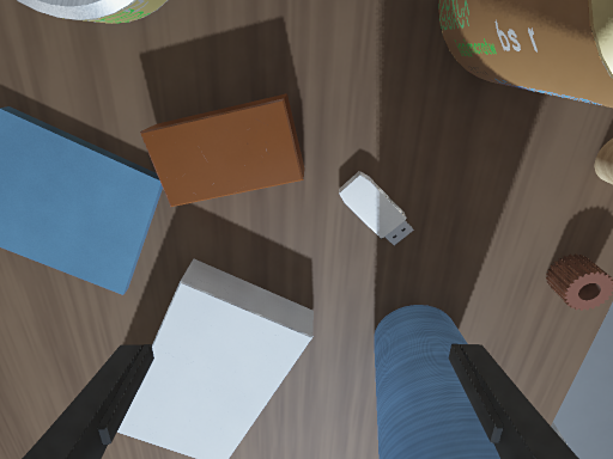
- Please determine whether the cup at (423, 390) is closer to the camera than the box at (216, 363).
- yes
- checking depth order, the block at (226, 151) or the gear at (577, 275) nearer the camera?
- the block
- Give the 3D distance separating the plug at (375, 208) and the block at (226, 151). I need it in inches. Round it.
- approximately 3 in
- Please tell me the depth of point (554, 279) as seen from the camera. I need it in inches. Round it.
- approximately 9 in
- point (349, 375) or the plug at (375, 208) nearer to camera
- the plug at (375, 208)
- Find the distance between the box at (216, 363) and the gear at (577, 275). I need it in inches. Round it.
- approximately 8 in
